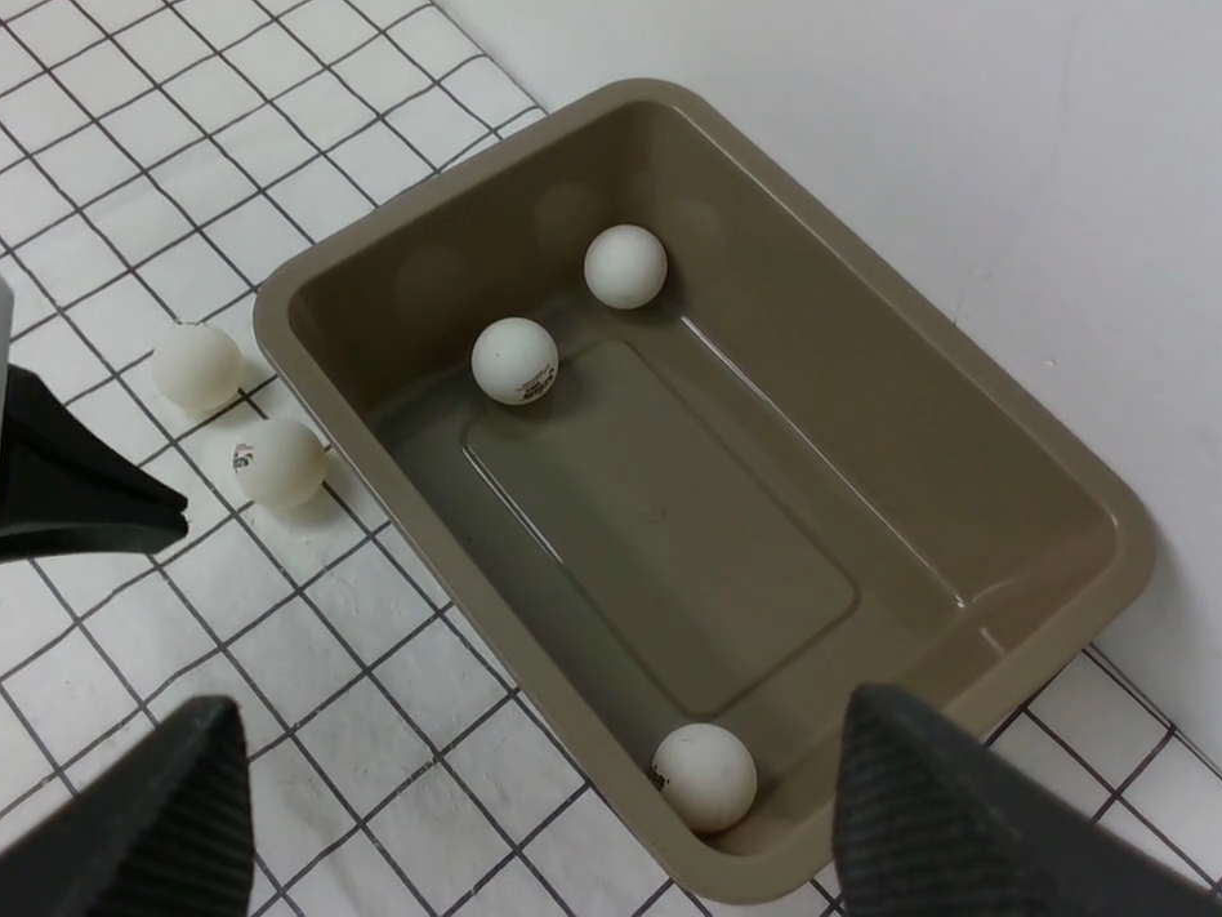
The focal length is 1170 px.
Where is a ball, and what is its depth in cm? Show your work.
Pixel: (623, 254)
Edge pixels: (584, 266), (667, 266)
Size in pixels = 667 − 584 = 83 px
Actual size ≈ 4.0 cm
Distance from the camera = focal length × actual size / size in pixels = 1170 × 4.0 / 83 = 56.4 cm
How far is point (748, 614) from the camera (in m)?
0.513
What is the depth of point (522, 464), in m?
0.544
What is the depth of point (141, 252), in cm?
60.0
